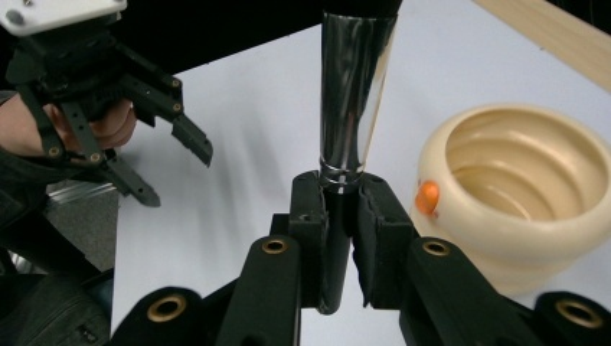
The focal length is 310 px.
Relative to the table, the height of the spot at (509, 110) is 10 cm.
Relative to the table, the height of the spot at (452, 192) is 10 cm.
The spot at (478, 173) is 4 cm above the table.
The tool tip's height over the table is 16 cm.
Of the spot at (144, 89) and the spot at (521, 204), the spot at (521, 204) is lower.
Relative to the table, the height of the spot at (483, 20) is 0 cm.
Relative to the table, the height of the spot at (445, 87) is 0 cm.
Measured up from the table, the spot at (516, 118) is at 9 cm.
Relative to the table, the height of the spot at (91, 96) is 13 cm.
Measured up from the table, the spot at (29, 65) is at 16 cm.
